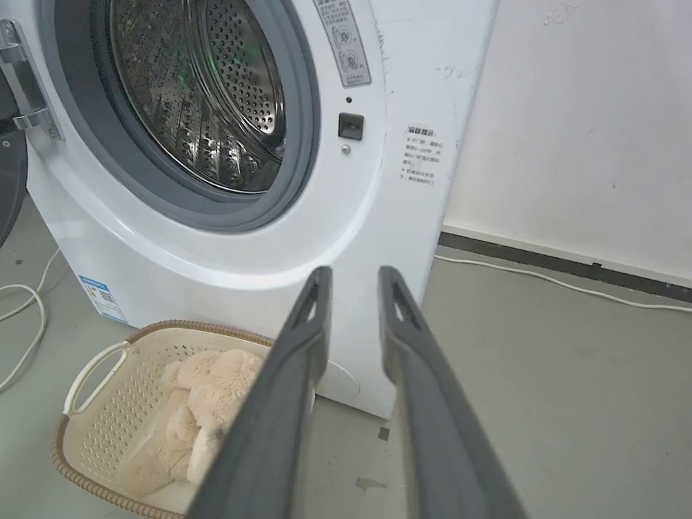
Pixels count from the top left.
**Who's closer to the camera, the spot at <21, 422> or the spot at <520, 135>?**
the spot at <21, 422>

**depth of the spot at <691, 429>**
roughly 59.9 cm

**Find the distance between the spot at <577, 91> and the camera.**
roughly 65.8 cm

**Judging from the image, how far is the spot at <21, 422> from the spot at <691, 429>?**
roughly 116.0 cm

**Could you estimate how far the spot at <375, 86> is from the camera?**
roughly 28.7 cm

**Quick sanity check: the spot at <35, 487> more than 30 cm out from the camera?**
yes

